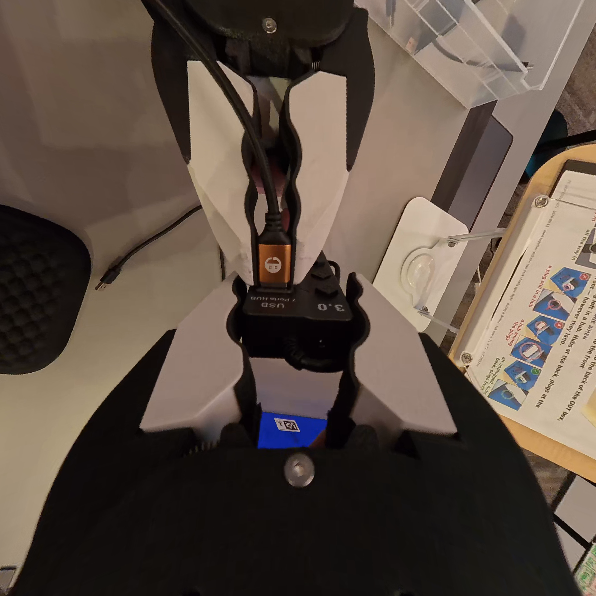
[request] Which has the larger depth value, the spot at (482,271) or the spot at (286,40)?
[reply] spot at (482,271)
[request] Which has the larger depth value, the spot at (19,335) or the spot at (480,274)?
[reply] spot at (480,274)
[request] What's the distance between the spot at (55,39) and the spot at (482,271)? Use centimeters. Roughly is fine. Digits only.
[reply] 193
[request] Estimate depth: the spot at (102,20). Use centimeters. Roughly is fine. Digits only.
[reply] 25
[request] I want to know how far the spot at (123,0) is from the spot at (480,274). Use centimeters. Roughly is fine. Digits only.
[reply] 188
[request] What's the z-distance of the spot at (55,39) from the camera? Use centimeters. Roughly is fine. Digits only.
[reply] 25
